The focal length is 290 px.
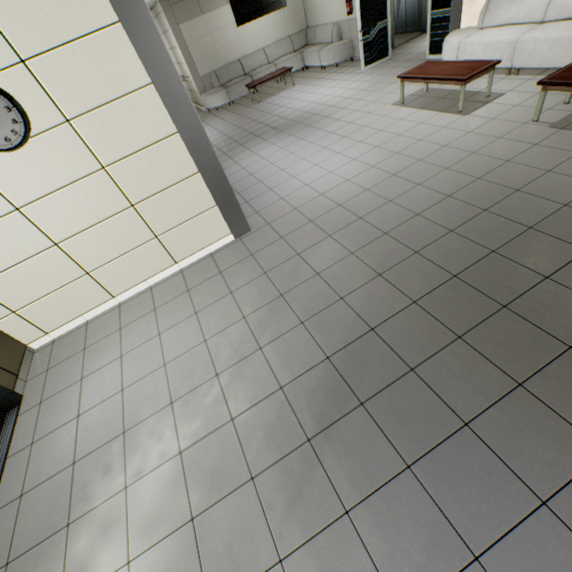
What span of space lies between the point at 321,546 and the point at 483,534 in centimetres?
94

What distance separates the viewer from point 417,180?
4.09 metres

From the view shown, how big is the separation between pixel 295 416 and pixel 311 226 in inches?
103

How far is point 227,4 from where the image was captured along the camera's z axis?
9930 millimetres

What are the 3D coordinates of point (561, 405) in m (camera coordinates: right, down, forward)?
(1.83, 0.79, 1.90)

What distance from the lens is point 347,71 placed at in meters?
9.41

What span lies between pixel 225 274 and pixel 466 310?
282 centimetres

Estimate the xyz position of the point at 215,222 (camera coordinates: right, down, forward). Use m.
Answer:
(-1.03, -0.94, 4.19)

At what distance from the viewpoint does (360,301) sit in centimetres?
295

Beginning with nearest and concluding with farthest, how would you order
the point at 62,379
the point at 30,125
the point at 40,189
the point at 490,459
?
the point at 490,459
the point at 30,125
the point at 40,189
the point at 62,379

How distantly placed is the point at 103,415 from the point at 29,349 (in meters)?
1.99

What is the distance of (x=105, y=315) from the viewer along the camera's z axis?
13.4ft

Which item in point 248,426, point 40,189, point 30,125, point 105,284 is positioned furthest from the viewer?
point 105,284

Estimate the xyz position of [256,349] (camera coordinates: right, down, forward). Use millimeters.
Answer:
(-297, 653, 2922)

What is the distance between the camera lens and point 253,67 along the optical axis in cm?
1105

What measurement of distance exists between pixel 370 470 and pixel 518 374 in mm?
1286

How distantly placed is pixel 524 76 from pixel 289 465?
760cm

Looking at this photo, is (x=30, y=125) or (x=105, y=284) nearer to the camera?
(x=30, y=125)

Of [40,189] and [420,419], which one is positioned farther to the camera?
[40,189]

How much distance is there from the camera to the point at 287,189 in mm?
5078

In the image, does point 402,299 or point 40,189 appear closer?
point 402,299

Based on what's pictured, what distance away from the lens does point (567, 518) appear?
5.12 ft

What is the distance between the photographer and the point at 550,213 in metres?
3.01
